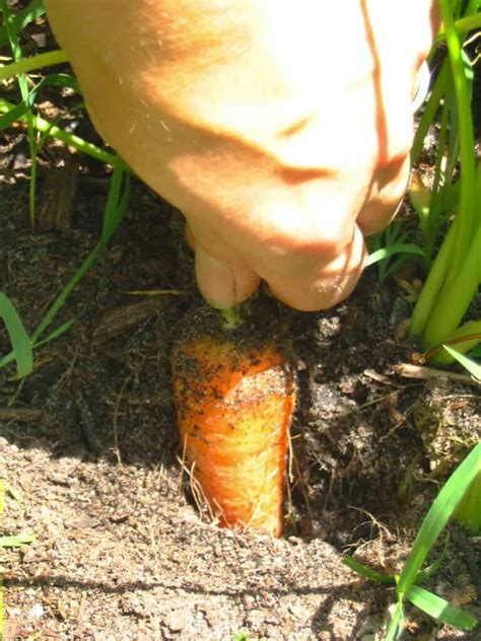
Give me the depth of the plant leaf @ (440, 609). The camera is 35.5 centimeters from the plant leaf @ (440, 609).
Estimate depth: the green grass blade @ (109, 229). 42.8 centimeters from the camera.
For this image, determine the depth of the spot at (95, 65). Close to 33.3 centimeters.
What is the depth value of the carrot @ (234, 420)? Approximately 44.0 centimeters.
For this image, determine the depth of the spot at (338, 431). Its depth is about 44.2 centimeters.
